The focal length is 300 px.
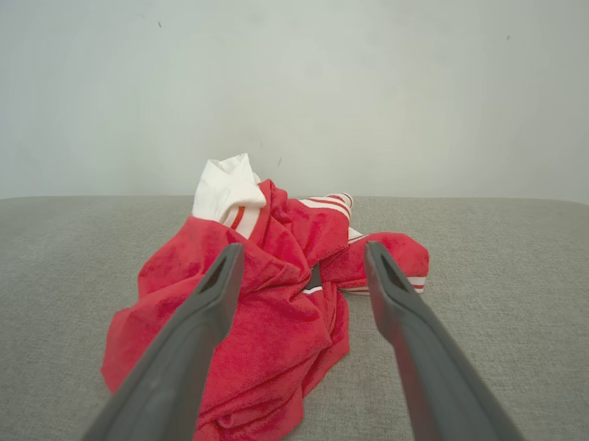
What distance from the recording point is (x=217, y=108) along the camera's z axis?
592 mm

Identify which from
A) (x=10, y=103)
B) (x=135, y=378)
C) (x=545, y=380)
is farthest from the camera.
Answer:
(x=10, y=103)

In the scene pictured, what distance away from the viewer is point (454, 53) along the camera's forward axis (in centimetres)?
48.1

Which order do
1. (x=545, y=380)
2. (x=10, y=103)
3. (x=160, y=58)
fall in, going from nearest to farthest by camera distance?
(x=545, y=380) → (x=160, y=58) → (x=10, y=103)

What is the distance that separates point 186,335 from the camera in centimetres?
7.3

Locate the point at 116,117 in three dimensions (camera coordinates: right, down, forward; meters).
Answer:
(-0.355, -0.207, 0.635)

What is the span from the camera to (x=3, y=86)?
2.131 feet

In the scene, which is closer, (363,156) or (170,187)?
(363,156)

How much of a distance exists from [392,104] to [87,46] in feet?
1.87

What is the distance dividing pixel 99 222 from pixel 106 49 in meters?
0.38

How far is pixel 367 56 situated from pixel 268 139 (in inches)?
8.90

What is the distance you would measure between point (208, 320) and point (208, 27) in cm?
59.0

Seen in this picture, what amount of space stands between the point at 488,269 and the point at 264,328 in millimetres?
210

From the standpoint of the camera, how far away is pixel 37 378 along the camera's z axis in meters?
0.20

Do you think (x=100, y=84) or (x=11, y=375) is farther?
(x=100, y=84)

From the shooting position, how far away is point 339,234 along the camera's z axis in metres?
0.21

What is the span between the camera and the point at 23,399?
18.9cm

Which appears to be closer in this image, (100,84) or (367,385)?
(367,385)

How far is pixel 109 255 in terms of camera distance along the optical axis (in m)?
0.32

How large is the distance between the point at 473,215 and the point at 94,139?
0.73 metres

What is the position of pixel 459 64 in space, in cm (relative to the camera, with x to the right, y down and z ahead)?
(26.9, -25.6, 48.6)

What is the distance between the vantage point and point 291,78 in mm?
546

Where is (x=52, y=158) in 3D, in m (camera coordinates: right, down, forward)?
(-0.543, -0.138, 0.706)
